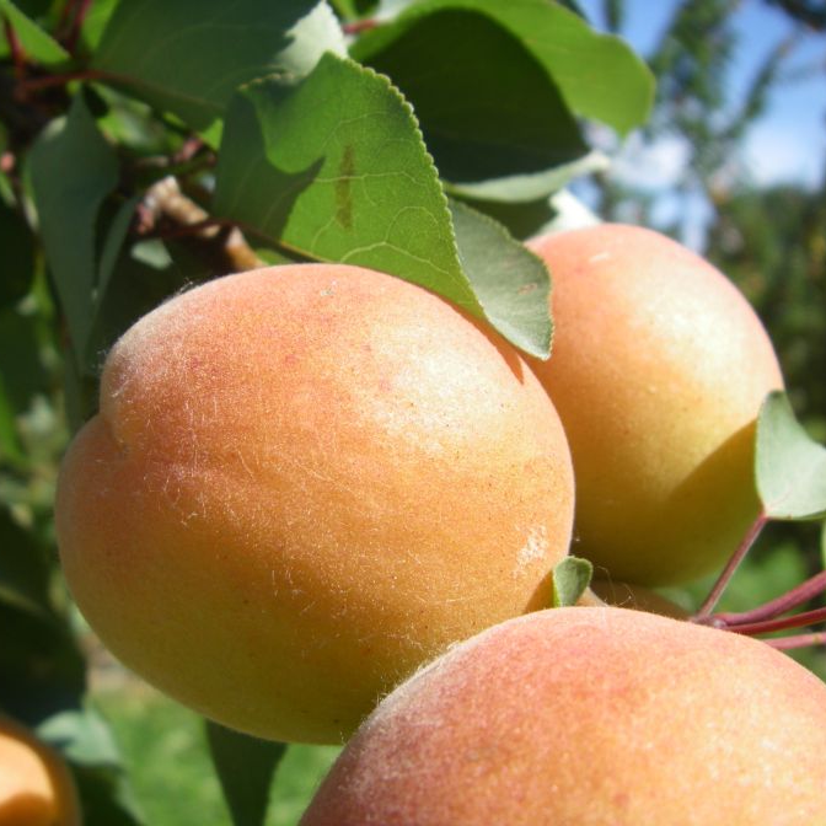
Which of the apricot stem at (730, 568) and the brown twig at (192, 224) is the camera farther from?
Answer: The brown twig.
I need to know which is nearer the camera, the green leaf at (73, 210) or the apricot at (307, 493).
Answer: The apricot.
Could you tell me how far apart the point at (670, 396) and the apricot at (307, 493) really are?
Answer: 5.0cm.
I'm trying to tell which is farther from the camera, the point at (478, 568) or the point at (670, 396).
Answer: The point at (670, 396).
What's the distance from my viewpoint to the point at (361, 547)?
Answer: 15.4cm.
Does the point at (287, 338) lie beyond 36cm of the camera?
Answer: No.
What is the true 3D distance from the apricot stem at (730, 568) to the green leaf at (73, 210)?
Answer: 8.9cm.
